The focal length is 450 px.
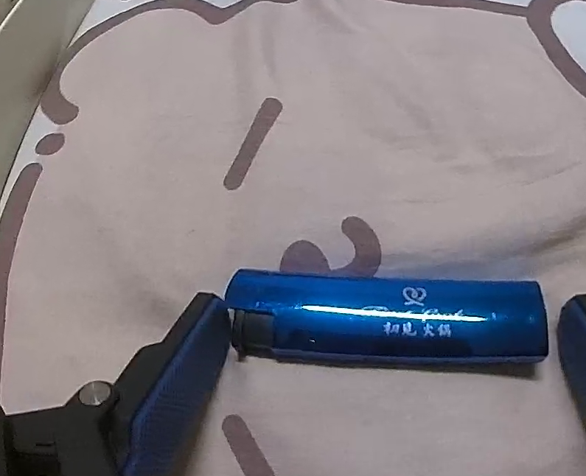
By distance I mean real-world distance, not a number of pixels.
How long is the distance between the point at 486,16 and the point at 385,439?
0.556 feet

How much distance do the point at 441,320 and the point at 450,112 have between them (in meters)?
0.07

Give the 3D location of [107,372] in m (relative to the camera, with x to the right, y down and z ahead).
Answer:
(-0.050, 0.036, 0.109)

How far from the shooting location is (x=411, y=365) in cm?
10.3

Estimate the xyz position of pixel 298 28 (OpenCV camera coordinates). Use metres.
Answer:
(0.000, -0.086, 0.174)

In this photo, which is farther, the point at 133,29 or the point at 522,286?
the point at 133,29

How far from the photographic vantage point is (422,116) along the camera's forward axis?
14.1cm

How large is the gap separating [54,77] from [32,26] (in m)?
0.03

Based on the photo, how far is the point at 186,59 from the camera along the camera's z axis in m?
0.17

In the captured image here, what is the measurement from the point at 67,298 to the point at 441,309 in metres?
0.10

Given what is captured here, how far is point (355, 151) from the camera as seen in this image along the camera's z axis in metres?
0.14

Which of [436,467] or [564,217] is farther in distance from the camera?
[564,217]

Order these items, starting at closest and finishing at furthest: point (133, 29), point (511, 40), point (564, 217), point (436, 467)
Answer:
point (436, 467)
point (564, 217)
point (511, 40)
point (133, 29)

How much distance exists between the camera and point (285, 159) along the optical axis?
139 millimetres

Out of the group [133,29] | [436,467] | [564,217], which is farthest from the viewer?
[133,29]

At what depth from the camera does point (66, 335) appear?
0.375 feet

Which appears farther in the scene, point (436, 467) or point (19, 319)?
point (19, 319)

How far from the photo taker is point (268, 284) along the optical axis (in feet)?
0.37

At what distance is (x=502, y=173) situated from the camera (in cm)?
12.6

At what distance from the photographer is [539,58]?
0.15 meters

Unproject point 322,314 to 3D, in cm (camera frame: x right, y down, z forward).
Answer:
(0.7, 1.8, 10.6)

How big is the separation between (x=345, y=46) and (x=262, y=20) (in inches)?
1.67

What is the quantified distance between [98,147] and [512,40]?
0.17 meters
